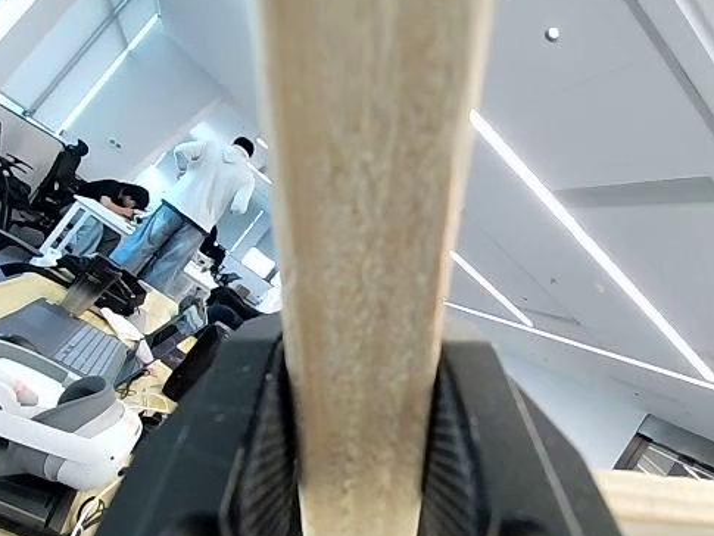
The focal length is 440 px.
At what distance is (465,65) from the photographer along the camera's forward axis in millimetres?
50

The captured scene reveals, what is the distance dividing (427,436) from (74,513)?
620 millimetres

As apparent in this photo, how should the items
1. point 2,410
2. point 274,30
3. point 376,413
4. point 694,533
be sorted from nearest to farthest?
point 274,30 < point 376,413 < point 694,533 < point 2,410

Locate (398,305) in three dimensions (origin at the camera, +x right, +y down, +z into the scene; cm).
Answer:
(0.6, 0.5, 6.2)

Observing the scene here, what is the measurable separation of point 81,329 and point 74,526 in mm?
722

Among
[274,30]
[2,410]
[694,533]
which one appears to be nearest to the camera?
[274,30]

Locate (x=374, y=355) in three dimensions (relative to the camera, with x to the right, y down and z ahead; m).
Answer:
(0.003, 0.013, 0.066)

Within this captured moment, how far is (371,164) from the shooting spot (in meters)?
0.054

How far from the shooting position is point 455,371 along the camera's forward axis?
0.071 meters

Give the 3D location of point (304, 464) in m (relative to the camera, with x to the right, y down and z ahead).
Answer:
(-0.009, 0.035, 0.076)

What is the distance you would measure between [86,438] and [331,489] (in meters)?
0.555

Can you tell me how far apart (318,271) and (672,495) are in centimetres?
10.3

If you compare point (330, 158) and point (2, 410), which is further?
point (2, 410)

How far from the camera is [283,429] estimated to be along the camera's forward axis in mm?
71

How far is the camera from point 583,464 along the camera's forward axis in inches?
2.21

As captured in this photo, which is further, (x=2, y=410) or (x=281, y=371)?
(x=2, y=410)

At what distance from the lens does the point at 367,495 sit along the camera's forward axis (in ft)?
0.261

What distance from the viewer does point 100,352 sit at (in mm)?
1045

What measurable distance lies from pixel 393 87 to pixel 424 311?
0.094 ft

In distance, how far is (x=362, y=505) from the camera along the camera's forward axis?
8.1 cm

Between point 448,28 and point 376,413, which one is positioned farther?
point 376,413

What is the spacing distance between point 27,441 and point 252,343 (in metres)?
0.558

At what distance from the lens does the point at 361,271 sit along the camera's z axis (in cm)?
6.0
